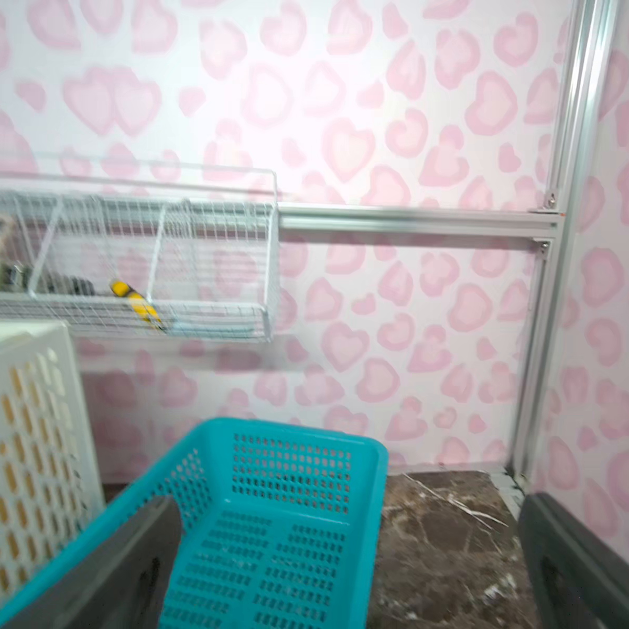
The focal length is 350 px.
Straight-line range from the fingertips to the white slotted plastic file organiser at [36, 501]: three hundred forty-one millimetres.
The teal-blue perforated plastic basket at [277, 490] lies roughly four hundred thirty millimetres from the fingertips.
